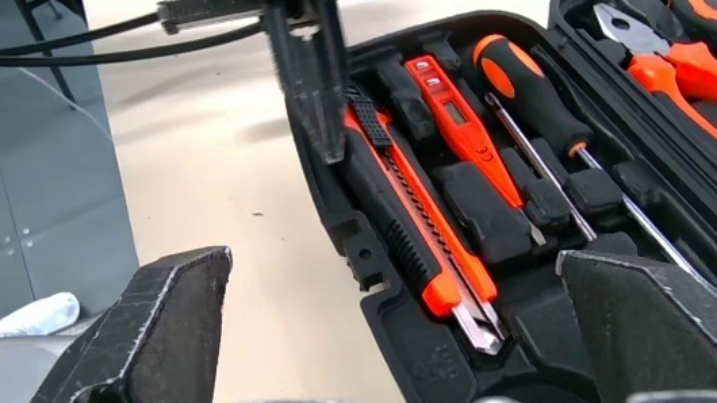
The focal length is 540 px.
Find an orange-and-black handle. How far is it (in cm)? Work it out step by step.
Pixel: (529, 77)
Opposite edges: (513, 110), (549, 81)
Apparent size = sqrt((549 - 513)^2 + (110 - 81)^2) = 46 px
Physical size: about 2.1 cm
Depth = focal length * physical size / apparent size = 540 * 2.1 / 46 = 24.7 cm
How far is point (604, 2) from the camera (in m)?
0.29
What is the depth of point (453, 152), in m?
0.25
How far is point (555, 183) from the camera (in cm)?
22.9
